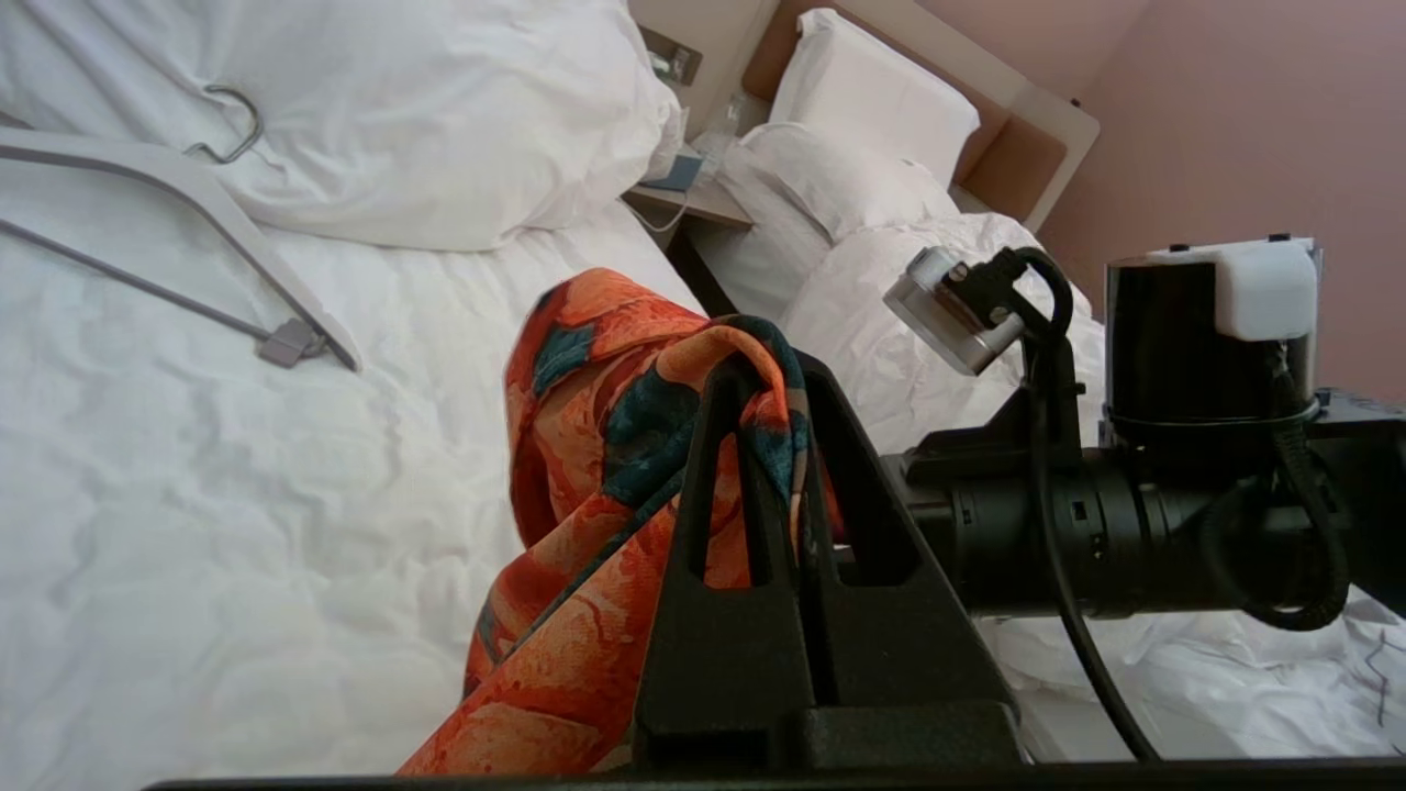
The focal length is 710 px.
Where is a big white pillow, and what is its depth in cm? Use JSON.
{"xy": [441, 121], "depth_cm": 80.1}
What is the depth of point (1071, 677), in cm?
104.9
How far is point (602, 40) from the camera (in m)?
1.021
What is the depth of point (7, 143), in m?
0.602
